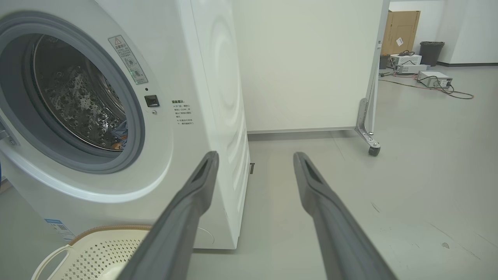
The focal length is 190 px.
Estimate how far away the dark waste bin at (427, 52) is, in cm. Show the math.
True span ≈ 21.7 cm
Edge pixels: (419, 52), (439, 54)
Span in pixels = √((439 - 419)² + (54 - 52)²) = 20 px
Depth = focal length × true span / span in pixels = 190 × 21.7 / 20 = 206.2 cm
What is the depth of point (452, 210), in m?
0.585
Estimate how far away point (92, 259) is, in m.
0.498
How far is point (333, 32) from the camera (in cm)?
77.1
